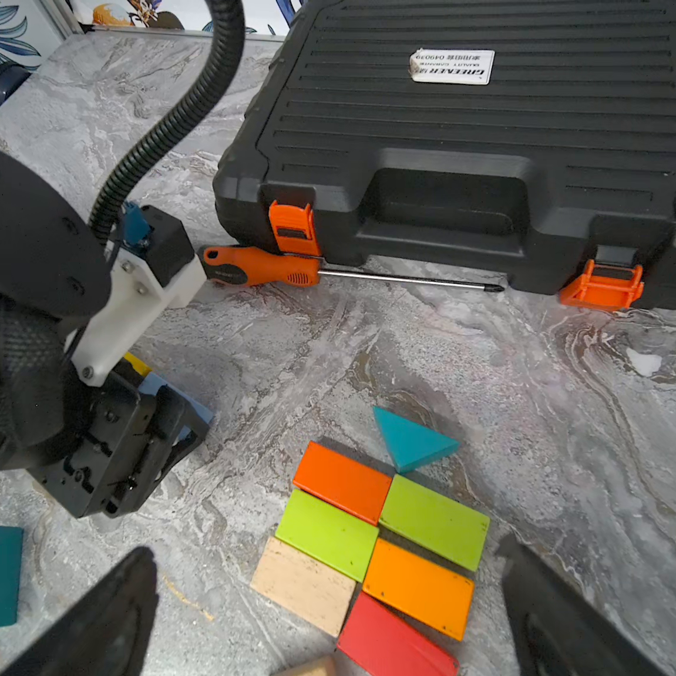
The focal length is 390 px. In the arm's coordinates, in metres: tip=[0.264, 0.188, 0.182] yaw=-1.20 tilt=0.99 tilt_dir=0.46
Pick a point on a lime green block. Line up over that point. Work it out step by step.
Lime green block: at (320, 530)
Where the gripper would land: (370, 579)
Error right in the image ≈ -0.030 m
Error up in the image ≈ 0.025 m
Image right, in the arm's axes = (cos(yaw), sin(yaw)) = (cos(-1.20), sin(-1.20)) = (0.362, -0.932)
Image up, in the arm's axes = (-sin(yaw), cos(yaw)) = (0.932, 0.362)
Move = error right · image right + error up · image up = -0.030 · (0.362, -0.932) + 0.025 · (0.932, 0.362) = (0.012, 0.037) m
Target = tip + move = (0.264, 0.188) + (0.012, 0.037) = (0.276, 0.225) m
Distance to move = √(0.012² + 0.037²) = 0.039 m
Lined up to begin with (within 0.02 m)? 0.039 ≥ 0.02, so no
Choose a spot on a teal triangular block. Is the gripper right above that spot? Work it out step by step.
Teal triangular block: at (417, 446)
Where the gripper would land: (370, 579)
Error right in the image ≈ 0.033 m
Error up in the image ≈ 0.068 m
Image right, in the arm's axes = (cos(yaw), sin(yaw)) = (cos(-1.20), sin(-1.20)) = (0.362, -0.932)
Image up, in the arm's axes = (-sin(yaw), cos(yaw)) = (0.932, 0.362)
Move = error right · image right + error up · image up = 0.033 · (0.362, -0.932) + 0.068 · (0.932, 0.362) = (0.075, -0.006) m
Target = tip + move = (0.264, 0.188) + (0.075, -0.006) = (0.339, 0.182) m
Distance to move = √(0.075² + (-0.006)²) = 0.075 m
Lined up (within 0.02 m)? 0.075 ≥ 0.02, so no
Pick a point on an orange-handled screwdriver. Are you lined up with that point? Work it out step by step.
Orange-handled screwdriver: at (234, 265)
Where the gripper would land: (370, 579)
Error right in the image ≈ -0.105 m
Error up in the image ≈ 0.213 m
Image right, in the arm's axes = (cos(yaw), sin(yaw)) = (cos(-1.20), sin(-1.20)) = (0.362, -0.932)
Image up, in the arm's axes = (-sin(yaw), cos(yaw)) = (0.932, 0.362)
Move = error right · image right + error up · image up = -0.105 · (0.362, -0.932) + 0.213 · (0.932, 0.362) = (0.161, 0.175) m
Target = tip + move = (0.264, 0.188) + (0.161, 0.175) = (0.425, 0.363) m
Distance to move = √(0.161² + 0.175²) = 0.238 m
Lined up (within 0.02 m)? 0.238 ≥ 0.02, so no
